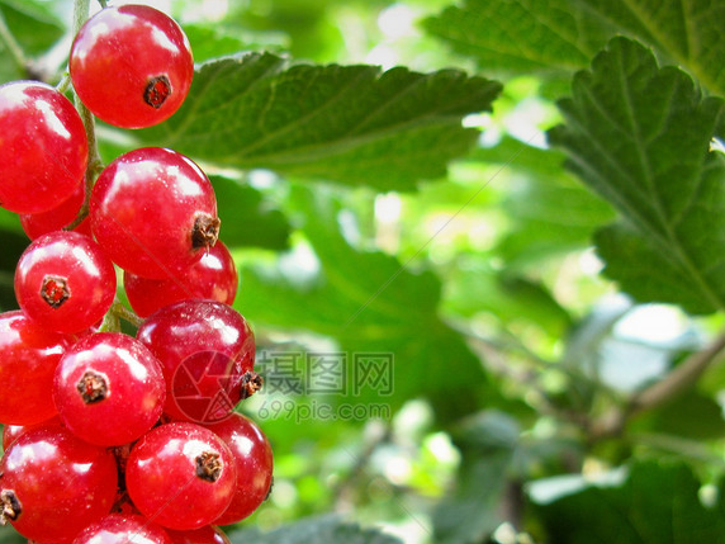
Give the depth of the bunch of red currants at x=115, y=391 relative to the camera. I need it in cm. 7.6
Camera-to-dark green leaf at x=326, y=119 range (cm)? 10.5
The spot at pixel x=109, y=58 is how far from the camera (cm)? 7.9
